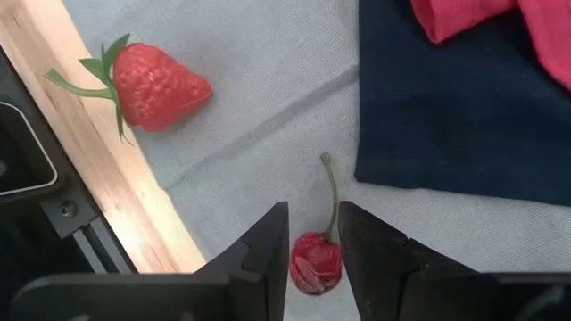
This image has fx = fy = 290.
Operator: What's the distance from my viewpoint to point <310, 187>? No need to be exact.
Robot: roughly 12 centimeters
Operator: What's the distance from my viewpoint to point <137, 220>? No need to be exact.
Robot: roughly 14 centimeters
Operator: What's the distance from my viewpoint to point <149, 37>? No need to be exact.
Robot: roughly 12 centimeters
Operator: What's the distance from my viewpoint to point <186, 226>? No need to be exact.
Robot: roughly 13 centimeters
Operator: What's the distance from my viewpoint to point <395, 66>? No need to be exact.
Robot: roughly 10 centimeters
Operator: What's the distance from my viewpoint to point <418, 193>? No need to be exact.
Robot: roughly 11 centimeters
